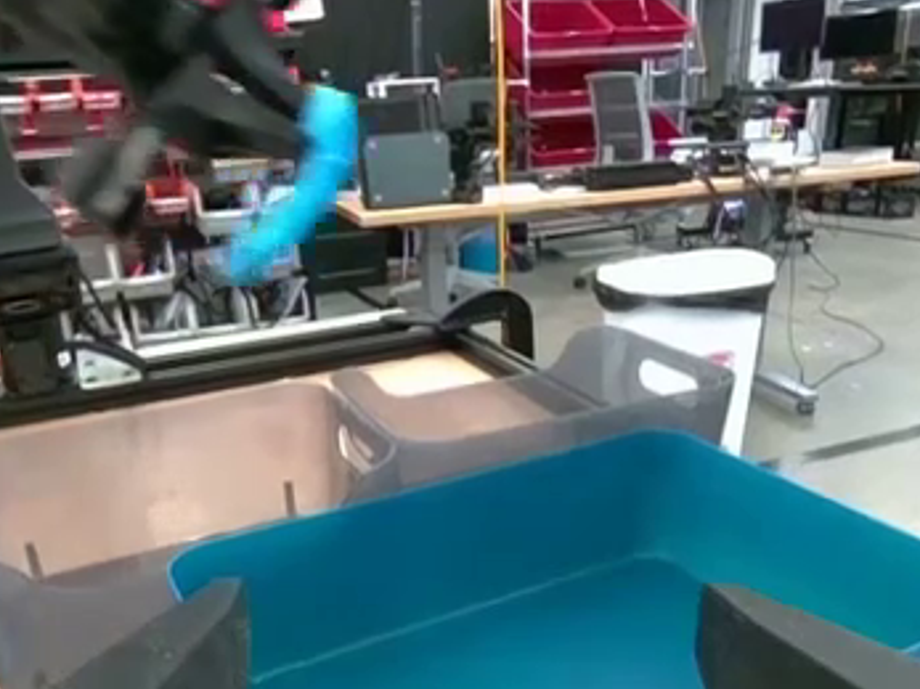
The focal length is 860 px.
How far is the teal tray near (616, 626) from the end of the gripper fingers?
A) 30 centimetres B) 127 centimetres C) 61 centimetres D) 14 centimetres

A) 30 centimetres

